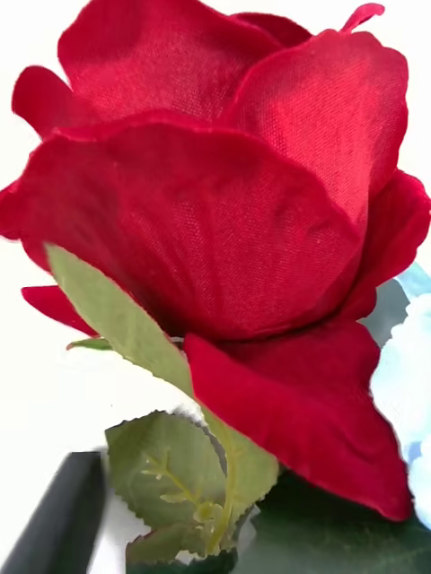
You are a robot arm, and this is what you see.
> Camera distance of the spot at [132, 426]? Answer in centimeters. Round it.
About 10 centimeters
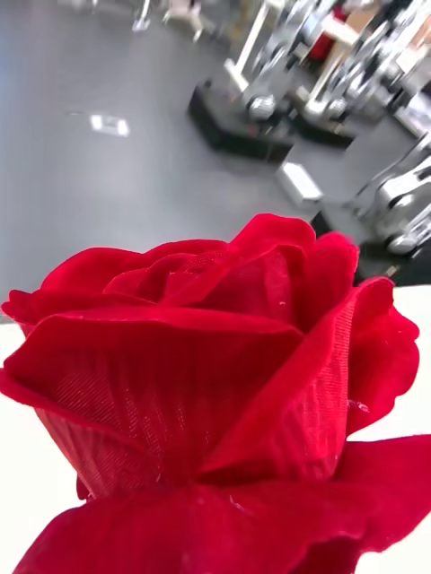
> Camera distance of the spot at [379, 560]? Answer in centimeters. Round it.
About 42 centimeters
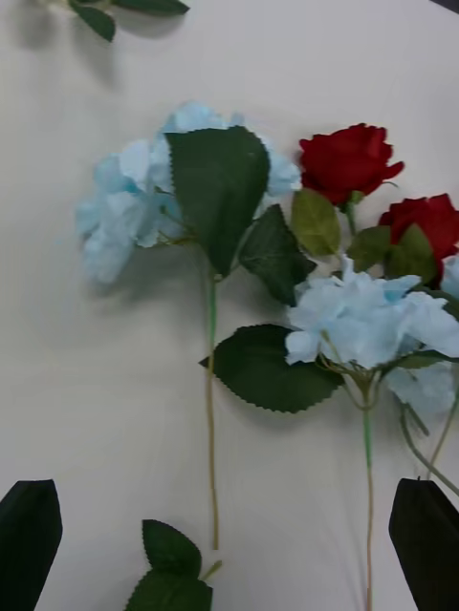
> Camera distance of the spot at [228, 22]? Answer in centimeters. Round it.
About 35 centimeters
